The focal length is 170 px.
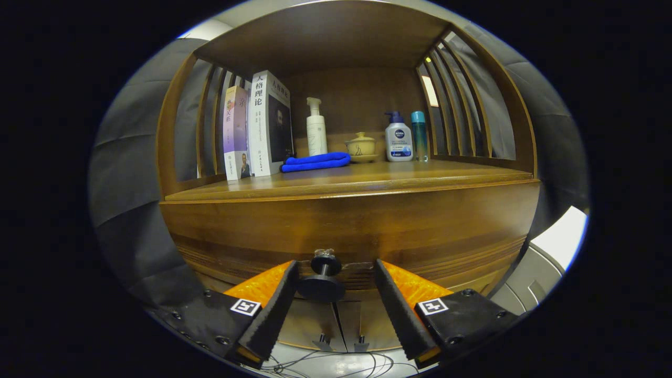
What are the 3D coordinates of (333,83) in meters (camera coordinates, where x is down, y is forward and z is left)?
(-0.394, 0.420, 0.023)

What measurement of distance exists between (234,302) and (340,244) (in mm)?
99

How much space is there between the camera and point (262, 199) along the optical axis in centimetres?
13.8

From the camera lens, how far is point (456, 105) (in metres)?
0.26

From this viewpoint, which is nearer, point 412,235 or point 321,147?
point 412,235

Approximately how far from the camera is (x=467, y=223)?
0.13 metres

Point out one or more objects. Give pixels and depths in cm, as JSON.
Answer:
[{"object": "white pump bottle", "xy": [316, 128], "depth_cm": 36.5}, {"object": "small lidded ceramic cup", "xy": [360, 145], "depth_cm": 37.3}, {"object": "wooden cabinet", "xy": [220, 231], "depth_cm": 15.1}, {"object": "folded blue cloth", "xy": [315, 161], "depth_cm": 32.9}, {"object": "slim teal bottle", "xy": [419, 134], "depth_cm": 36.3}, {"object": "drawer", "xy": [420, 231], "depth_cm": 13.2}]

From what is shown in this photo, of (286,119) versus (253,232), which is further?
(286,119)

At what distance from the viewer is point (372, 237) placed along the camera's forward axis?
136 mm

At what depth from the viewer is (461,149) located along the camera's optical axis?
0.961 feet

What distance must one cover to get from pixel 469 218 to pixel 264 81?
42.4cm

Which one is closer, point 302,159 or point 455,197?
point 455,197

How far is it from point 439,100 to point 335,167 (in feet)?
1.12

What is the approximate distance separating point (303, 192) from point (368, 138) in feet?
1.00

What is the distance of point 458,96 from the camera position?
0.785 feet

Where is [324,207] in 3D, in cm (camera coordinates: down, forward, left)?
(1.0, 13.3, 1.3)

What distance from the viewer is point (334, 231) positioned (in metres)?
0.14

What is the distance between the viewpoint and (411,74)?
0.38 meters
